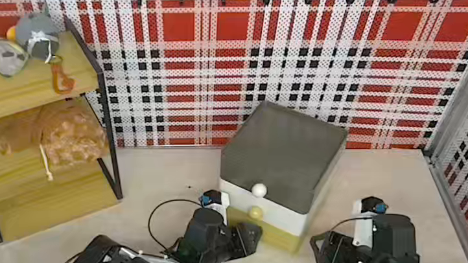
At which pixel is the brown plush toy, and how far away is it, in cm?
(67, 133), 89.9 cm
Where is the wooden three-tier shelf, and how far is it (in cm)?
(31, 154), 96.8 cm
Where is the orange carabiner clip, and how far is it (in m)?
(69, 85), 0.870 m
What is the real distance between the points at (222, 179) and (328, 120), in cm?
40.8
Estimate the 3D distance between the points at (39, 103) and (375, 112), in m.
0.822
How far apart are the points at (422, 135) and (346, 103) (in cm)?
23.5
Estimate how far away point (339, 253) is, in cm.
83.7
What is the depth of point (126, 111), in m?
1.207
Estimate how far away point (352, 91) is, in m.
1.161
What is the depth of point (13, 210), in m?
1.114
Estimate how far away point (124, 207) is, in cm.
112.9
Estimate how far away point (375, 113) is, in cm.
120.6
